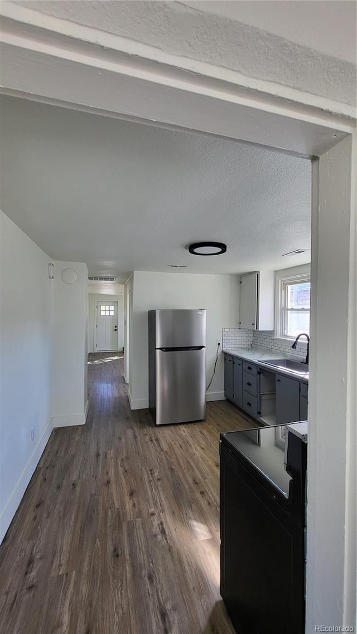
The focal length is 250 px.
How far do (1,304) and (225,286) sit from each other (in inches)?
135

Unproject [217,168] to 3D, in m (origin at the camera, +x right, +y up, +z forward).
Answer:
(0.17, 0.66, 1.11)

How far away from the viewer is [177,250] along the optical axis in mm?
2613

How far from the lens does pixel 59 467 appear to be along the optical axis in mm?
2531

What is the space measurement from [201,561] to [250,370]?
7.80ft

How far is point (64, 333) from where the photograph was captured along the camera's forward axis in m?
3.38

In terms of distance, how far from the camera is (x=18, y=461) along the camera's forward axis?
6.56ft

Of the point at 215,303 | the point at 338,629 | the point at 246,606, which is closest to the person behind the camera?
the point at 338,629

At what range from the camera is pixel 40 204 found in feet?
4.98

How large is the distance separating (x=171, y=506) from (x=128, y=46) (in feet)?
8.31

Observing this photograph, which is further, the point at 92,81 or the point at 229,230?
the point at 229,230

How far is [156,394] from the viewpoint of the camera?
349 cm

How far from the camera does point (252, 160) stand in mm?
1045

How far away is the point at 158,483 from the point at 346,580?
211cm

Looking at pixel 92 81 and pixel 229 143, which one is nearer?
pixel 92 81

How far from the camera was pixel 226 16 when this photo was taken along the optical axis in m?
0.40

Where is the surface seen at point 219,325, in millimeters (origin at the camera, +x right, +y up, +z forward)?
(721, -142, 4418)

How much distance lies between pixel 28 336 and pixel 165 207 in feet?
5.57

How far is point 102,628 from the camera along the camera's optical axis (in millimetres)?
1233

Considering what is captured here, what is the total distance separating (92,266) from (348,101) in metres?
3.51

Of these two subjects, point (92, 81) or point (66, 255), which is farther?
point (66, 255)

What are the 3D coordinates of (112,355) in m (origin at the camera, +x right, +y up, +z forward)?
(-2.24, -1.32, 8.57)

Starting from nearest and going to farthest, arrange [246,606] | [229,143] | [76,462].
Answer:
1. [229,143]
2. [246,606]
3. [76,462]
